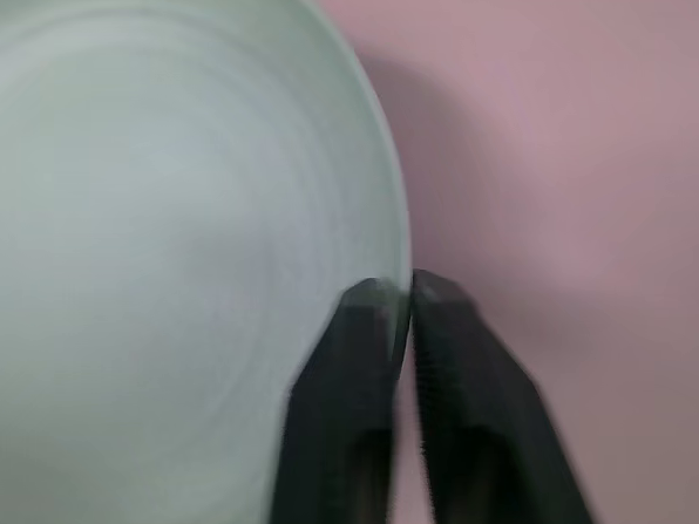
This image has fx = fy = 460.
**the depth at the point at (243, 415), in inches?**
4.8

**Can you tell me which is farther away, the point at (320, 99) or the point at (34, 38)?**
point at (34, 38)

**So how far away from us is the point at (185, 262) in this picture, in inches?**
5.1

